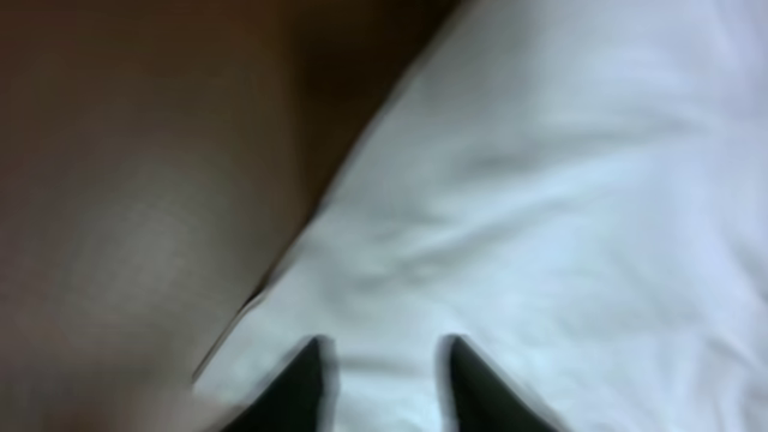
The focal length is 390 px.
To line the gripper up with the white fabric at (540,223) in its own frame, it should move 83 millimetres right and 23 millimetres down.
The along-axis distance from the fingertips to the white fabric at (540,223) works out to 116 millimetres.
